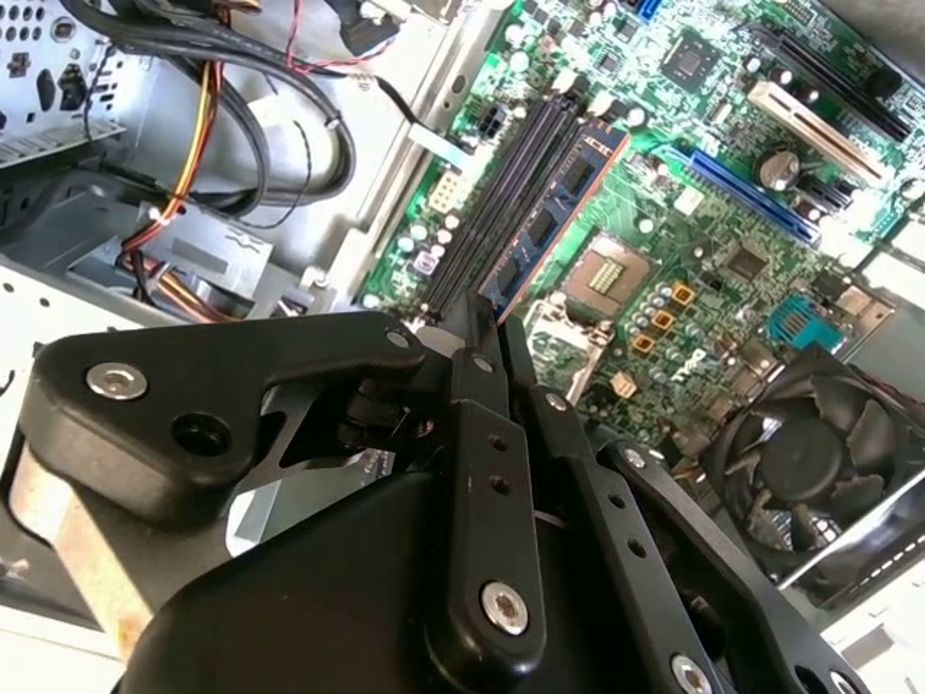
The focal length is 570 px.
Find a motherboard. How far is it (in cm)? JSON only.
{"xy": [675, 187], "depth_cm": 30.5}
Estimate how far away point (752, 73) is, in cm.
27.9
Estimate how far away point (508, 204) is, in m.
0.303
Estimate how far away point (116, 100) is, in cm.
28.3
